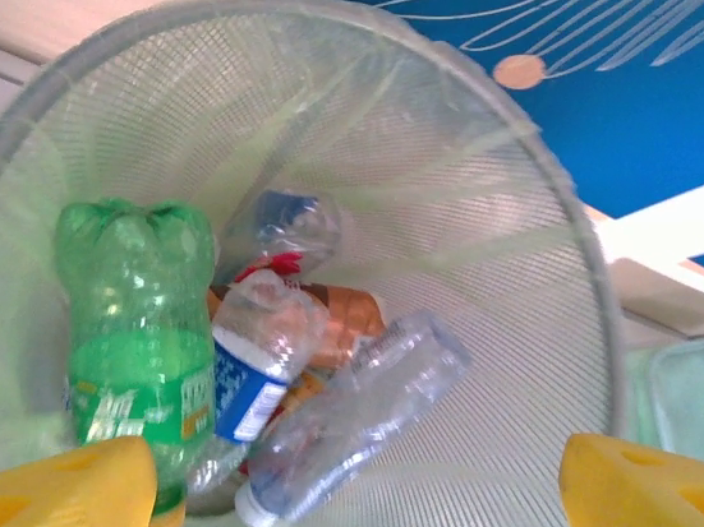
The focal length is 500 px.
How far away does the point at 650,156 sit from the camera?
0.433 meters

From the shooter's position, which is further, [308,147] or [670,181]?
[670,181]

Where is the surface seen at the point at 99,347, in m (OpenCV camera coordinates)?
(-0.096, 0.032, 0.189)

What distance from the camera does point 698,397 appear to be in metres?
0.582

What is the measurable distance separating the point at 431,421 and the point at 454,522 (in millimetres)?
67

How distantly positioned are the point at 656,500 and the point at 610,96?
0.385m

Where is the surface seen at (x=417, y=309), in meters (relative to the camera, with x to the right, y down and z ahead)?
(0.041, 0.029, 0.321)

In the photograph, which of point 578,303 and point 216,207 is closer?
point 578,303

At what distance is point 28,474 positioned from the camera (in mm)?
74

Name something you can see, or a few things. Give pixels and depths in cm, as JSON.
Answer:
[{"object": "green bottle", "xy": [137, 340], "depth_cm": 19.3}]

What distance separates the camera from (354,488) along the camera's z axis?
1.049 feet

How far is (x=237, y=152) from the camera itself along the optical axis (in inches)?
12.08

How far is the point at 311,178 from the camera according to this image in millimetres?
330

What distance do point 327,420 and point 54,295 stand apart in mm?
184

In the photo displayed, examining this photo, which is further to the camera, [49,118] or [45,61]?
[45,61]

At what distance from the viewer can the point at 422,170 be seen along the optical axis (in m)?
0.296

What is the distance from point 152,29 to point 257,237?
0.535ft

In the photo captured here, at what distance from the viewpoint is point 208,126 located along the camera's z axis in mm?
263
